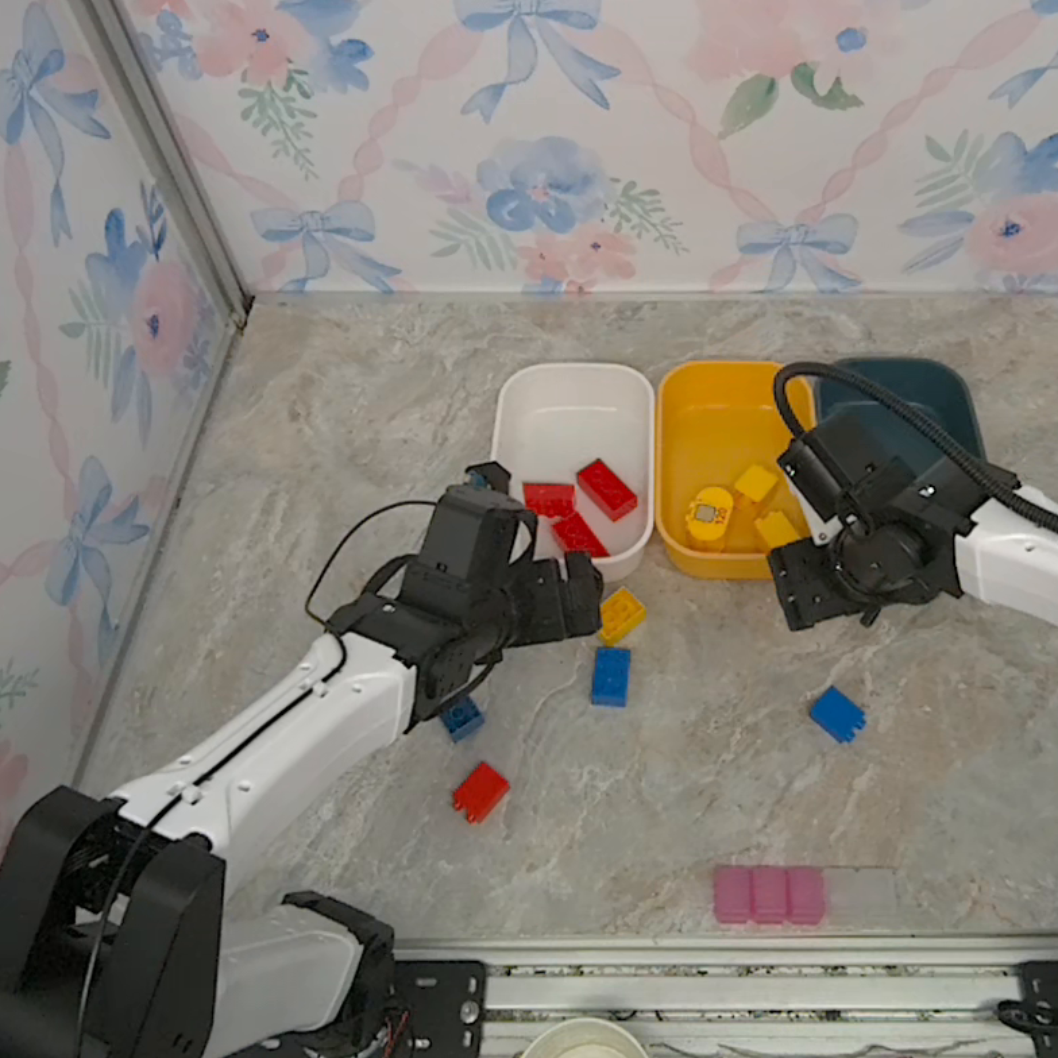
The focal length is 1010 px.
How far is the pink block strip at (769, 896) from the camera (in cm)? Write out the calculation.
Opposite edges: (713, 896), (825, 896)
Real span ≈ 9.1 cm
Span in pixels = 825 − 713 = 112 px
Distance = focal length × real span / span in pixels = 1010 × 9.1 / 112 = 82.1 cm
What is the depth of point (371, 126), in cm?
108.3
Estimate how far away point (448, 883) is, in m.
0.816
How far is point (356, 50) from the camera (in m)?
1.014
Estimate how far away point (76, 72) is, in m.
0.947
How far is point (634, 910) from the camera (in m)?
0.804
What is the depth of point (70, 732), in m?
0.939
